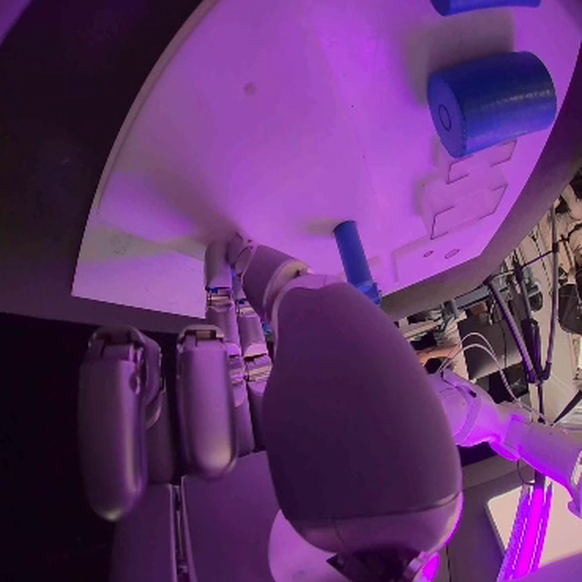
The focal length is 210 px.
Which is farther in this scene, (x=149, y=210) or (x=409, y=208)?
(x=409, y=208)

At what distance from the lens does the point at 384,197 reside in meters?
0.140

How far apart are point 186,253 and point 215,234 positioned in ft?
0.094

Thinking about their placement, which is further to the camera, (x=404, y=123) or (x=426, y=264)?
(x=426, y=264)

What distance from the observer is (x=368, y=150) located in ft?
0.342

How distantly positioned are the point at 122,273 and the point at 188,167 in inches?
4.21

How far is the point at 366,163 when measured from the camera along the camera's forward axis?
11.2 centimetres

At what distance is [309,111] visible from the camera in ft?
0.267

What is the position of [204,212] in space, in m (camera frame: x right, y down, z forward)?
(-0.050, -0.038, 0.117)

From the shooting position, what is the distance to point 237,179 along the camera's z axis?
0.104 metres

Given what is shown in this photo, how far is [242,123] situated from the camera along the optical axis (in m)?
0.080

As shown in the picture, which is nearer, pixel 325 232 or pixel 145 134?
pixel 145 134

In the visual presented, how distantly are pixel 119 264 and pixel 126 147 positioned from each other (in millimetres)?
92

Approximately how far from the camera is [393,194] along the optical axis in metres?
0.139

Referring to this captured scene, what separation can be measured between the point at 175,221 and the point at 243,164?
0.170ft

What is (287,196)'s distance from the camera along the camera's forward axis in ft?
0.403

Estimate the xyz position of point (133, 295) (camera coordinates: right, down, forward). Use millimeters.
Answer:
(-153, 0, 174)
